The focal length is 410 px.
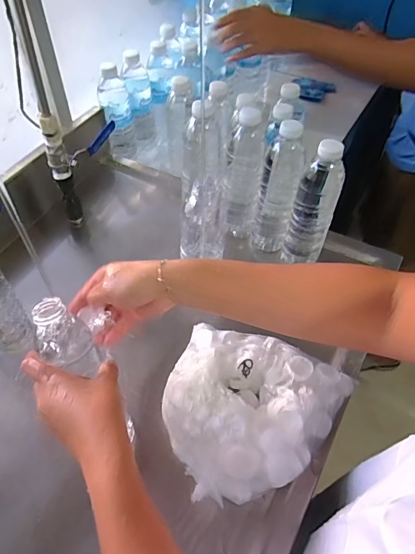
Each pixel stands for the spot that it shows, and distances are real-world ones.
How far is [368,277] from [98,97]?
675 mm

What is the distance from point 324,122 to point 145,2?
47.4 cm

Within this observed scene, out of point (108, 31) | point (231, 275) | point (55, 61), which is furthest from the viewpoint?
point (108, 31)

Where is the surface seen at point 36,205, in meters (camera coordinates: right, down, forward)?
(-0.334, -0.130, 0.793)

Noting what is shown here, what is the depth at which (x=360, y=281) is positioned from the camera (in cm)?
39.7

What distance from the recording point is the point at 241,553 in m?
0.430

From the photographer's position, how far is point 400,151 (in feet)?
3.264

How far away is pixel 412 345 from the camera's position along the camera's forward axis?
0.362m

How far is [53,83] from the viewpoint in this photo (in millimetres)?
739

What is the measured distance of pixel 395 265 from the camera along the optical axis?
0.705 m

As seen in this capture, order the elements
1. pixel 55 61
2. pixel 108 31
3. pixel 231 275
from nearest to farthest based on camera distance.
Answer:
pixel 231 275 → pixel 55 61 → pixel 108 31

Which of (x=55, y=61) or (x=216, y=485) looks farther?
(x=55, y=61)

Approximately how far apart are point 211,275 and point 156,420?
236 mm

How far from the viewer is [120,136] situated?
0.879 m

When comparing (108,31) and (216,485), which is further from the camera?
(108,31)

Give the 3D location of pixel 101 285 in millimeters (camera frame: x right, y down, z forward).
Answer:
(-112, 12, 423)

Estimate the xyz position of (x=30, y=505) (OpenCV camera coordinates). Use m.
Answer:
(-0.220, 0.287, 0.477)

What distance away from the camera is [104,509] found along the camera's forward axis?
0.299 m

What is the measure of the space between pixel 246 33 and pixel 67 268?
1.798 ft

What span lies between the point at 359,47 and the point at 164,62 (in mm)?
371

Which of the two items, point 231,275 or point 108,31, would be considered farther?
point 108,31

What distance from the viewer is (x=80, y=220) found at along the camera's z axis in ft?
2.428

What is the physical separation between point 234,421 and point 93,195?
56.7 centimetres
